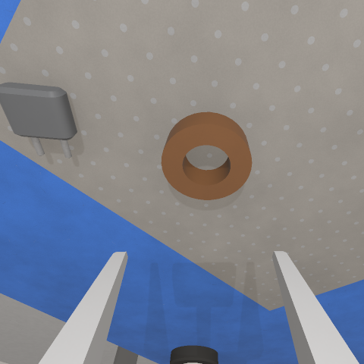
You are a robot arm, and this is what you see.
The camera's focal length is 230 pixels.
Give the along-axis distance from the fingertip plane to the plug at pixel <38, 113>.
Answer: about 5.0 cm
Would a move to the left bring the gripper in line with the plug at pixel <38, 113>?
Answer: yep
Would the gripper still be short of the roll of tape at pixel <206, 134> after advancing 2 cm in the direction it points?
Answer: yep
